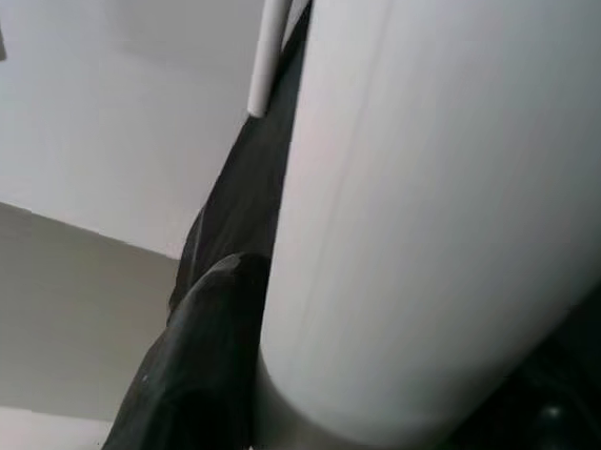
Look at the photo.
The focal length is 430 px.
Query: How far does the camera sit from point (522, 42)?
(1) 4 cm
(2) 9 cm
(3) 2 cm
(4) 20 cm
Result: 1
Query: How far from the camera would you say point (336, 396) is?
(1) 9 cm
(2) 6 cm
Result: 2
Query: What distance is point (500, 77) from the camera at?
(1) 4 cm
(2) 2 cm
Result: 1
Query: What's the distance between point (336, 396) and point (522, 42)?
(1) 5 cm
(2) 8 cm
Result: 1
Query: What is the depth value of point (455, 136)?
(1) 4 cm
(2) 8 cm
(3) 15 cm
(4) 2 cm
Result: 1
